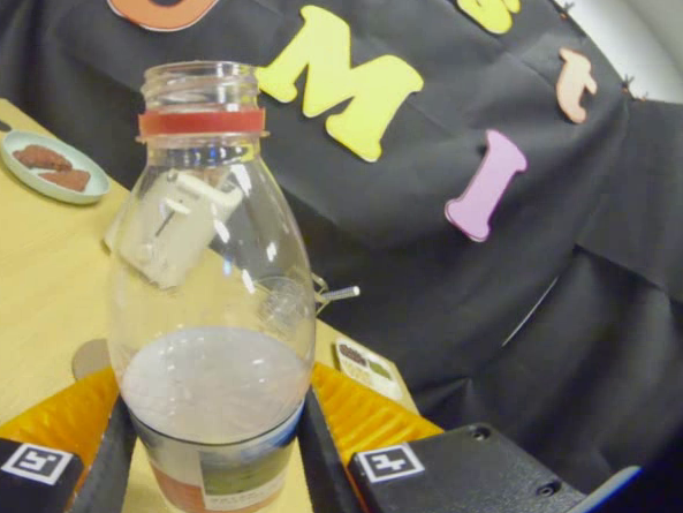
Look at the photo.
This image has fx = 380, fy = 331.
Q1. what is distance between the spot at x=336, y=43 and the spot at x=149, y=217
In mm, please. Reply in plain English.
A1. A straight line from the spot at x=336, y=43 to the spot at x=149, y=217 would be 847 mm long.

Q2. I need to know: is the spot at x=194, y=371 nearer the camera than the spot at x=336, y=43 is? Yes or no?
A2. yes

Q3. Checking: how far is the spot at x=372, y=242 from my camera right now? In mm, please. Reply in plain English.
A3. The camera's distance to the spot at x=372, y=242 comes out to 873 mm.

Q4. Tell me if the spot at x=8, y=324 is nearer to the camera than 600 mm. Yes or no?
A4. yes

Q5. Where along the depth axis is the spot at x=137, y=294, counting from the camera? In mm, please. Reply in plain English.
A5. The camera's distance to the spot at x=137, y=294 comes out to 84 mm.

Q6. How much distance lies between the spot at x=8, y=324 and the spot at x=137, y=294, point to point? In mm, please. Reply in plain English.
A6. The spot at x=137, y=294 lies at a distance from the spot at x=8, y=324 of about 309 mm.

